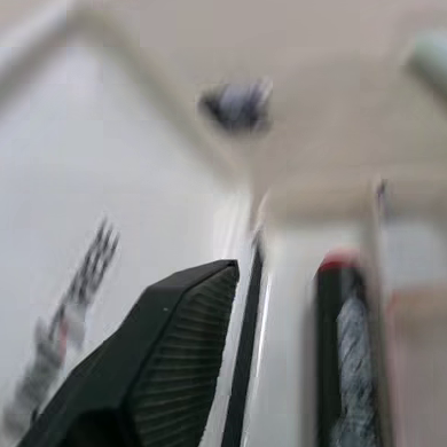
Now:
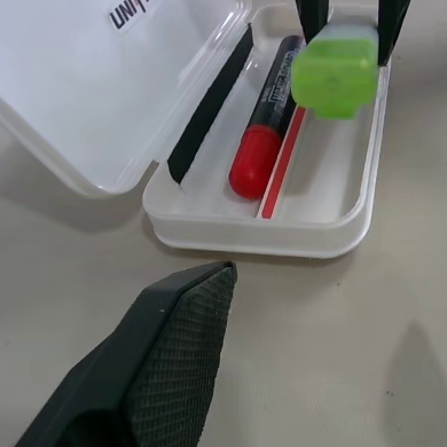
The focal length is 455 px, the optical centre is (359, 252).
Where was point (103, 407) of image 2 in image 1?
on the gripper
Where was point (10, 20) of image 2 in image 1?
out of view
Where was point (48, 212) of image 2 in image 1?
out of view
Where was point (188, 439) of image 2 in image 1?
on the gripper
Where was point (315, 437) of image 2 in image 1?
out of view
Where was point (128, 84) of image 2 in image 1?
out of view
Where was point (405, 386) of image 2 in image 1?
out of view
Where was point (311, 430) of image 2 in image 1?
out of view
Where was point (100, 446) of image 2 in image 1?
on the gripper
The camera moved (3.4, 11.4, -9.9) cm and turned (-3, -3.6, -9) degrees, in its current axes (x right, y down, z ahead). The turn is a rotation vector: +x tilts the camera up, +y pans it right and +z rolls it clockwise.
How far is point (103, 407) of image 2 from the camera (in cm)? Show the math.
Same point in image 1: it moves with the camera, so can't triangulate
Depth by eye ≈ 5.5 cm
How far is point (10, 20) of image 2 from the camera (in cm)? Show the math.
Same point in image 1: out of view, so can't triangulate
Depth by eye ≈ 12.5 cm
